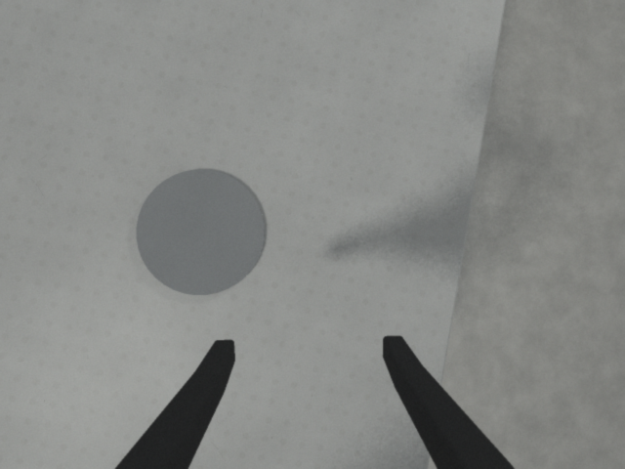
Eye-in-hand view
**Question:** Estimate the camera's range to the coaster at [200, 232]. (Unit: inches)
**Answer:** 10.8 inches

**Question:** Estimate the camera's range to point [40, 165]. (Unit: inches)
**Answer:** 10.7 inches

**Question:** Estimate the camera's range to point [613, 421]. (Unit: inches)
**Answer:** 38.3 inches

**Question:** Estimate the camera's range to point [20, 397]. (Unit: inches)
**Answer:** 10.5 inches

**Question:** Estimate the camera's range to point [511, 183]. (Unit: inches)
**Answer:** 38.6 inches

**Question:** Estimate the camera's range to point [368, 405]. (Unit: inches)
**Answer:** 11.0 inches

